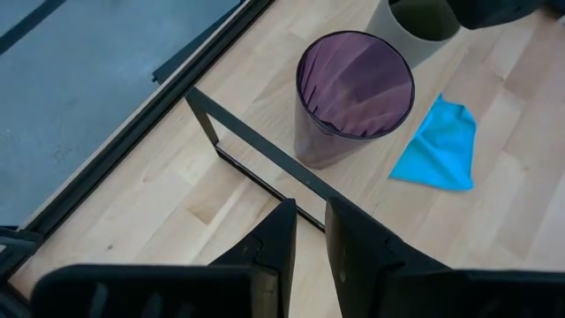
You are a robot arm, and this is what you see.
The purple tumbler at (x=354, y=74): offset from the fingertips, in the hand frame? No need to be exact.
Answer:
right by 0.05 m / up by 0.04 m / forward by 0.17 m
